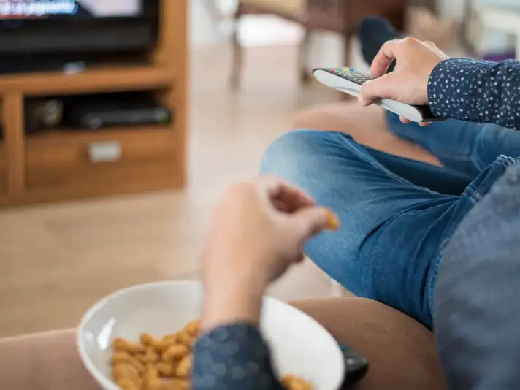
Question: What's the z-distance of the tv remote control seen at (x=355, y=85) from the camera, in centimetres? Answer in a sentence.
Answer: Measured from the camera, the tv remote control seen at (x=355, y=85) is 176.5 cm away.

